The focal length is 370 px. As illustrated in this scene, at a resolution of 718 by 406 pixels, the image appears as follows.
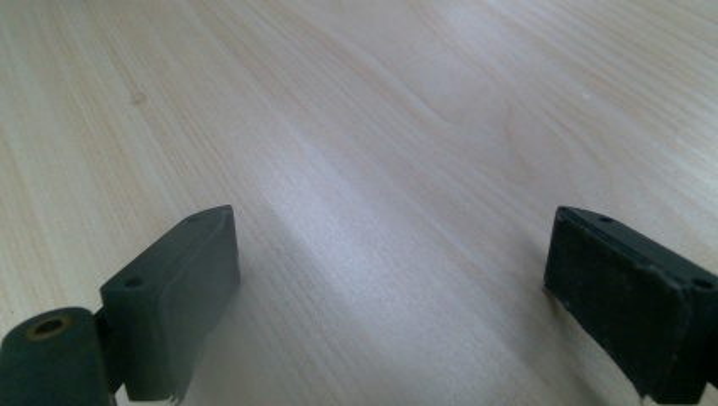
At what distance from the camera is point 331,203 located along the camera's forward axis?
0.11 m

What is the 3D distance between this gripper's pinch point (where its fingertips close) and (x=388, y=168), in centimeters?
1.9

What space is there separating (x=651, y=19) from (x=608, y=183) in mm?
90

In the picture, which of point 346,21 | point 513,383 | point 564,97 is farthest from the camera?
point 346,21

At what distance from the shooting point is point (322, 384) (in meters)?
0.09

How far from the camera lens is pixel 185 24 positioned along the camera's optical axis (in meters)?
0.15

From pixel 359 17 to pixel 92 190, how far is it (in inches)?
4.70

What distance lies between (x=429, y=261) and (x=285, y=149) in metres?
0.06

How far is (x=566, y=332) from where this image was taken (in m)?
0.09

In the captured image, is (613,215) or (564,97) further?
(564,97)

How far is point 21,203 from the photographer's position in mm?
114

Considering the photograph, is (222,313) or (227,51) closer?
(222,313)

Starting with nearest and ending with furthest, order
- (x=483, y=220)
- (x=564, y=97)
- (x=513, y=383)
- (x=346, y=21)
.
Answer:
(x=513, y=383) → (x=483, y=220) → (x=564, y=97) → (x=346, y=21)

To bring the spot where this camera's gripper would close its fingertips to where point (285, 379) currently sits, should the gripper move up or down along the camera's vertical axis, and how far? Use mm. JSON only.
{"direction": "down", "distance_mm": 37}

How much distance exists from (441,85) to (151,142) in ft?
0.34

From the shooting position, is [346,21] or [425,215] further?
[346,21]

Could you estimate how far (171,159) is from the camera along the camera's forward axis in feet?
0.40

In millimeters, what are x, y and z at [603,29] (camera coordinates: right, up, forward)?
(100, 71, 149)

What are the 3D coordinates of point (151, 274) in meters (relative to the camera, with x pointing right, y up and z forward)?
(-0.034, -0.012, 0.061)

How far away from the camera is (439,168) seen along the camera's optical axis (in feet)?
0.39

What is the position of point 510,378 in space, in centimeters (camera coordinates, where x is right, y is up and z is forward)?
(3.7, -4.3, 8.9)

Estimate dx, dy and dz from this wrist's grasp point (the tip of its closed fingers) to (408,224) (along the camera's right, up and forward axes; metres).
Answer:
(0.006, 0.000, -0.003)

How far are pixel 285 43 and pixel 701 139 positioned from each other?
15.3cm

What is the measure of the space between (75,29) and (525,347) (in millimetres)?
204

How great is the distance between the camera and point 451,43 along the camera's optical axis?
0.15m

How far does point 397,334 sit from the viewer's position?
9.4 cm

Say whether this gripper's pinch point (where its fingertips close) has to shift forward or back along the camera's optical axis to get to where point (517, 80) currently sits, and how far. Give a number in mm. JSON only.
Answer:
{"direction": "forward", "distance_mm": 24}
